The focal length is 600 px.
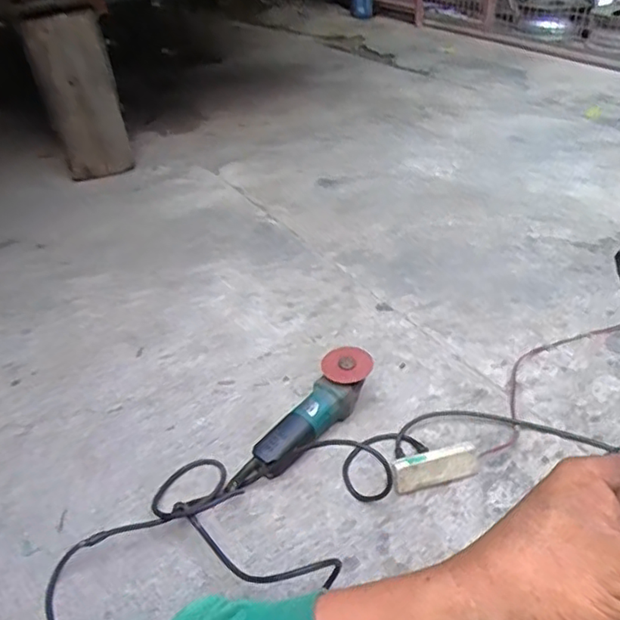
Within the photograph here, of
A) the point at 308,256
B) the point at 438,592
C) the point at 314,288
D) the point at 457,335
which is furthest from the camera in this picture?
the point at 308,256

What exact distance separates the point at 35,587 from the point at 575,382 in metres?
0.959

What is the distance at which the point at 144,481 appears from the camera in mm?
974

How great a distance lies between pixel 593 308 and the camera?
1.320 metres

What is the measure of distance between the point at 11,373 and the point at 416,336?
2.740 ft

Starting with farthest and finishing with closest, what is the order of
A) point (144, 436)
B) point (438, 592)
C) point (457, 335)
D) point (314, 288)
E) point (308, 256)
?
point (308, 256) → point (314, 288) → point (457, 335) → point (144, 436) → point (438, 592)

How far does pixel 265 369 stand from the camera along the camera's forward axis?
119.2cm

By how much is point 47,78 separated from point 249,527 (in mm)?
1499

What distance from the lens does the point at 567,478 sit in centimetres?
28.5

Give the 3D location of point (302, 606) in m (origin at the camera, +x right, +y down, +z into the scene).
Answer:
(-0.004, 0.147, 0.296)

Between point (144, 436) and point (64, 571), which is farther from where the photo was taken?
point (144, 436)

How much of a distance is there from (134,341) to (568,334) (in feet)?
3.005

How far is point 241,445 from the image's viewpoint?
1.031 m

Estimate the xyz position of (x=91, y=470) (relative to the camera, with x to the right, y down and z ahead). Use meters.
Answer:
(-0.367, 0.269, 1.001)

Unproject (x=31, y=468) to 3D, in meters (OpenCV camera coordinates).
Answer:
(-0.476, 0.270, 1.019)

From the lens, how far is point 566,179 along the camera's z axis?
76.41 inches

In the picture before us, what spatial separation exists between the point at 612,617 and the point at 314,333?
1036mm

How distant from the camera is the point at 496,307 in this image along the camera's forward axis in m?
1.299

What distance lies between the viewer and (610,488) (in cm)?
27.7

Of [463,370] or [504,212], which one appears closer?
[463,370]

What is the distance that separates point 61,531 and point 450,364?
0.739 m

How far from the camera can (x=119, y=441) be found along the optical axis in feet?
3.443

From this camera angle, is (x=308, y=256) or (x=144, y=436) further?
(x=308, y=256)
